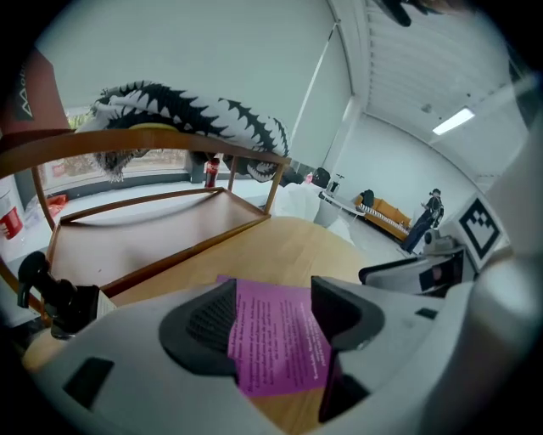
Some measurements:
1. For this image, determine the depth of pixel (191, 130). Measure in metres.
Roughly 0.127 m.
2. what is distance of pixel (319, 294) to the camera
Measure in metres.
Pixel (319, 294) sits about 0.078 m away.
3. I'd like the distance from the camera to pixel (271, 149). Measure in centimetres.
23.6 cm.
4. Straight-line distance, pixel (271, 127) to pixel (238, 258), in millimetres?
I'd say 273 mm.
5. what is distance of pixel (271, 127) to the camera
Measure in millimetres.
Approximately 198 mm.
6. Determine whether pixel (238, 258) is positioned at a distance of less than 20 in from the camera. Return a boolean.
True
